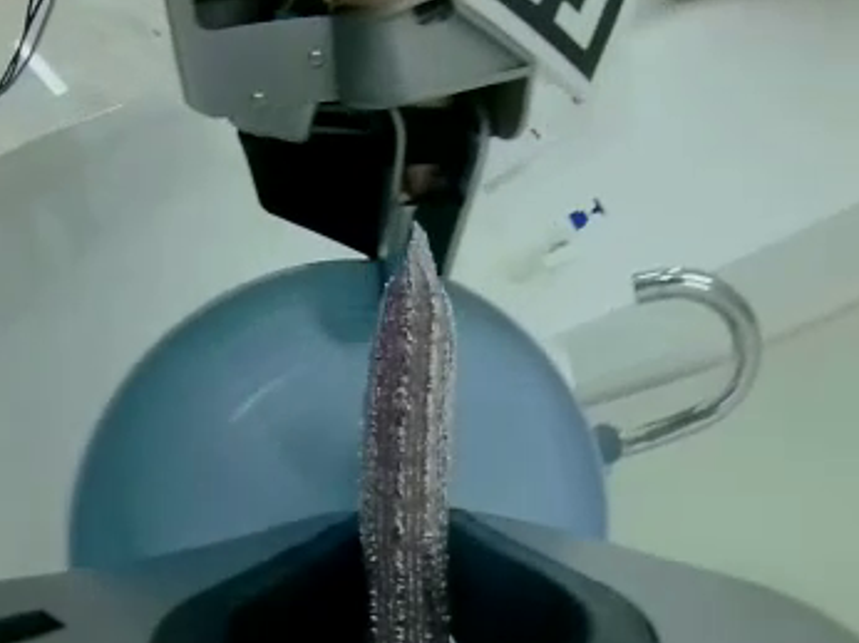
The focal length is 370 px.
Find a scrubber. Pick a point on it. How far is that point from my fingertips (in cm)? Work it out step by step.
Where the fingertips would meet: pixel (393, 498), depth ~ 10.7 cm
Scrubber: pixel (405, 507), depth ~ 8.5 cm
Ahead = object depth - fingertip depth = 8.5 - 10.7 = -2.2 cm
Right of the fingertips ~ 0.4 cm
Down from the fingertips ~ -0.9 cm
Distance = sqrt(ahead**2 + right**2 + down**2) = sqrt((-2.2)**2 + 0.4**2 + (-0.9)**2) = 2.4 cm
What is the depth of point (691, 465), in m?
0.417
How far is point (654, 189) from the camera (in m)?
0.660
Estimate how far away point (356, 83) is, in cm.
9.7
